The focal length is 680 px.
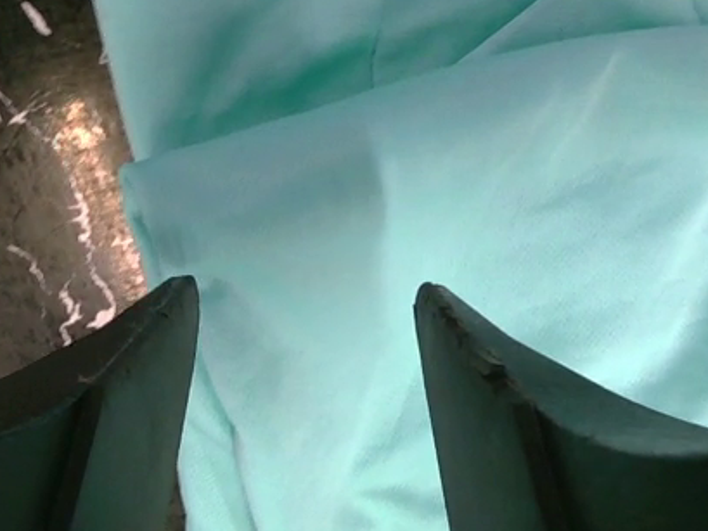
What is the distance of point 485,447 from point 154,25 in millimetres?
135

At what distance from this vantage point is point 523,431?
8.2 centimetres

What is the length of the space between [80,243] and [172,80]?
0.062 m

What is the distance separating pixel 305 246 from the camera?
17.3cm

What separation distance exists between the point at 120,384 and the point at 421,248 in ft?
0.360

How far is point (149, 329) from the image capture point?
111 mm

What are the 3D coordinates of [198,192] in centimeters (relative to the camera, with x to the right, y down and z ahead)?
(-3.7, -1.7, 15.9)

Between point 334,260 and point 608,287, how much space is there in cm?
8.8

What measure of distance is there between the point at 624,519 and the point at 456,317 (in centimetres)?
6.9

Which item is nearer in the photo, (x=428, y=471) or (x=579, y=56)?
(x=579, y=56)

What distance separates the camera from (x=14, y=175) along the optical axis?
0.193 m

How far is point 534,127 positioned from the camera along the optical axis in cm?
18.2

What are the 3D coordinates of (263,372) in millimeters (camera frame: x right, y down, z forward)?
(-25, 29, 188)

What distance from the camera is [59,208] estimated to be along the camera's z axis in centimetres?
19.9

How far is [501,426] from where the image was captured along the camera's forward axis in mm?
91

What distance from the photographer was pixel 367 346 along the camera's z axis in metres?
0.202

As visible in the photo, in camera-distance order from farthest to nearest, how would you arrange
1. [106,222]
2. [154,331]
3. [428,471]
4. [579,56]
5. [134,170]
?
[428,471] > [106,222] > [579,56] > [134,170] > [154,331]

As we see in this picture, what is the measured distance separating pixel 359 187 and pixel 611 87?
7.6 cm

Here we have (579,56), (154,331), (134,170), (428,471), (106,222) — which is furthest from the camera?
(428,471)

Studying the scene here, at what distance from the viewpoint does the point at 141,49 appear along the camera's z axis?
0.568ft

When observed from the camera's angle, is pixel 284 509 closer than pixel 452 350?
No

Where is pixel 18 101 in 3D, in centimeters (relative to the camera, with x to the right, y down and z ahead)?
(-9.7, -4.7, 18.5)

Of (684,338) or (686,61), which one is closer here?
(686,61)
